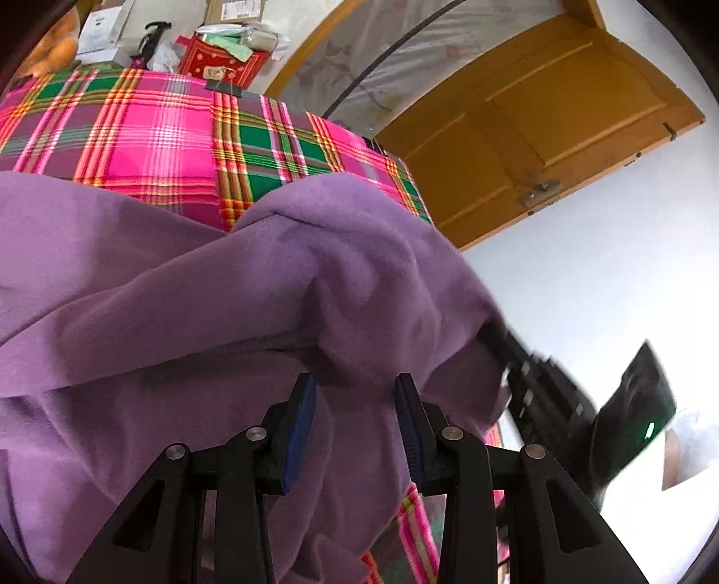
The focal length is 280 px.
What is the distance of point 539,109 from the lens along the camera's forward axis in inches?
30.11

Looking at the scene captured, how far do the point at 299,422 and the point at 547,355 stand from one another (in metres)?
1.247

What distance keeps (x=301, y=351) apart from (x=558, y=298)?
3.909 feet

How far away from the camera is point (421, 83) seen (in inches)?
47.91

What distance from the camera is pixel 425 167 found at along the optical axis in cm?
124.4

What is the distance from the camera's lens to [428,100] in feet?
4.125

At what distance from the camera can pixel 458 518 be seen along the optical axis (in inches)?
1.82

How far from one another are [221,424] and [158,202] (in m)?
0.155

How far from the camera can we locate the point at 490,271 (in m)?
1.188

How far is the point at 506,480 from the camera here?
0.064 metres

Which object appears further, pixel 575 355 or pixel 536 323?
pixel 536 323

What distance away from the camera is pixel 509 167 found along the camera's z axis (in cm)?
90.0

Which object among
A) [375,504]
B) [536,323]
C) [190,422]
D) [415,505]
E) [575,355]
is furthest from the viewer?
[536,323]

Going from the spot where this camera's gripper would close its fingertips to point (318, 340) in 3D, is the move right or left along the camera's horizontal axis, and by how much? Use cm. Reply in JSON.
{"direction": "left", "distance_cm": 2.4}

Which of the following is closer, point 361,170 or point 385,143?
point 361,170

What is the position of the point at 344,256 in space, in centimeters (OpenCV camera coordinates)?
(-0.7, -2.8, 14.5)

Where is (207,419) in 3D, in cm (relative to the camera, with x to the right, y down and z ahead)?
(-7.6, 5.6, 11.8)

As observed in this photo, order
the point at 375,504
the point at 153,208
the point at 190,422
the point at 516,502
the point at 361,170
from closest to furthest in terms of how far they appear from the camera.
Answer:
the point at 516,502 < the point at 190,422 < the point at 153,208 < the point at 375,504 < the point at 361,170

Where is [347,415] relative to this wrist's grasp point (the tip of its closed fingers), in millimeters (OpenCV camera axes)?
(-7, 40, 55)

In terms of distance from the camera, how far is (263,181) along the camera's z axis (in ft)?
0.734

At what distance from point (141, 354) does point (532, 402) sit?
22.0 cm

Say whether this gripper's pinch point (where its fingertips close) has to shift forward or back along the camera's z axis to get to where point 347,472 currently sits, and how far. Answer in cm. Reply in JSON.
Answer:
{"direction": "forward", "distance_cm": 4.3}

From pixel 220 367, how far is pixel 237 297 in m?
0.043

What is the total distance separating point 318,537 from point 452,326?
0.560ft

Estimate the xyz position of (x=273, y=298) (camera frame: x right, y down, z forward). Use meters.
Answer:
(-0.043, -0.005, 0.137)

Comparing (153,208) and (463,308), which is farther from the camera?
(463,308)

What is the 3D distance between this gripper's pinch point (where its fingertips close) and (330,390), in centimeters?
5.5
